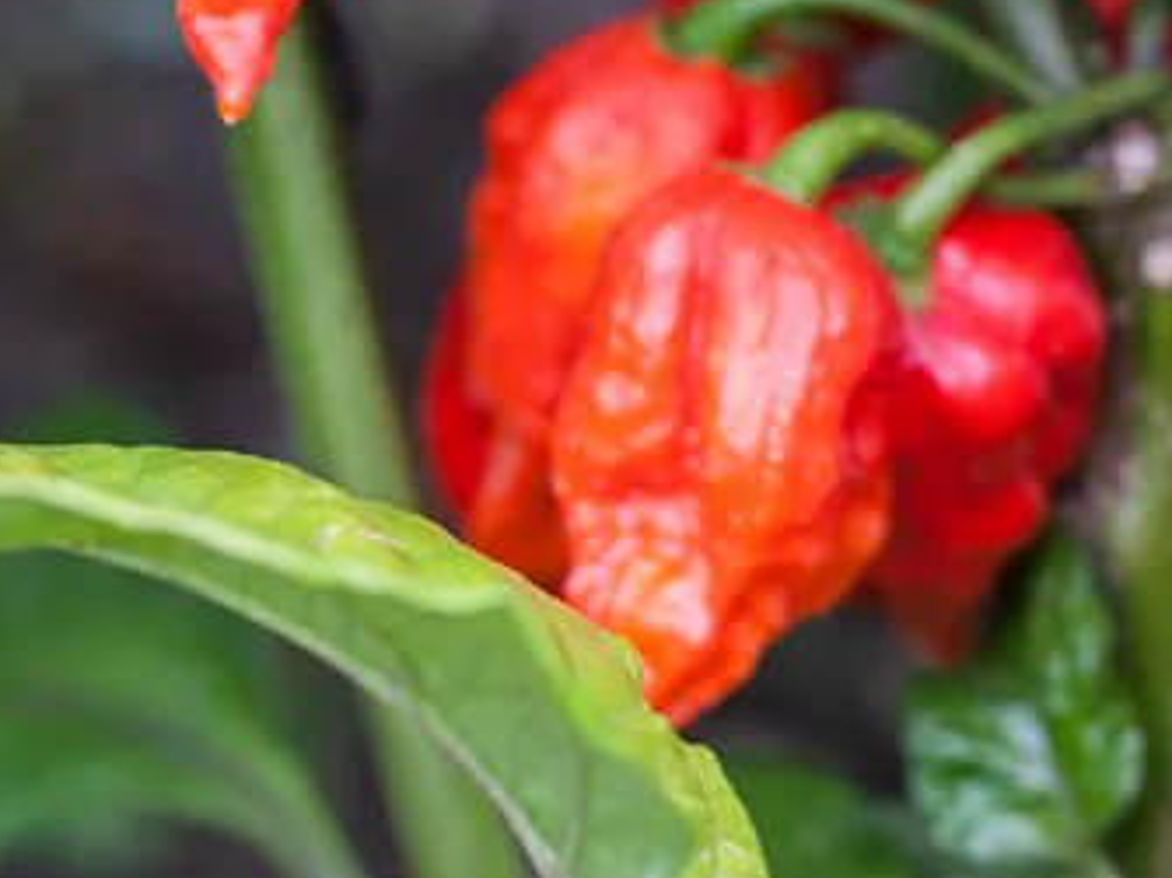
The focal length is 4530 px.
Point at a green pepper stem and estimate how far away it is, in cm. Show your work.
Location: (855, 1)
Edge pixels: (687, 8), (1051, 89)
Span in pixels = √((1051 - 687)² + (89 - 8)²) = 373 px
Actual span ≈ 3.3 cm
Distance = focal length · actual span / span in pixels = 4530 · 3.3 / 373 = 40.1 cm
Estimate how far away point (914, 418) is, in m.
0.393
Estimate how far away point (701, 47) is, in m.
0.408
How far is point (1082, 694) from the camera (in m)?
0.409
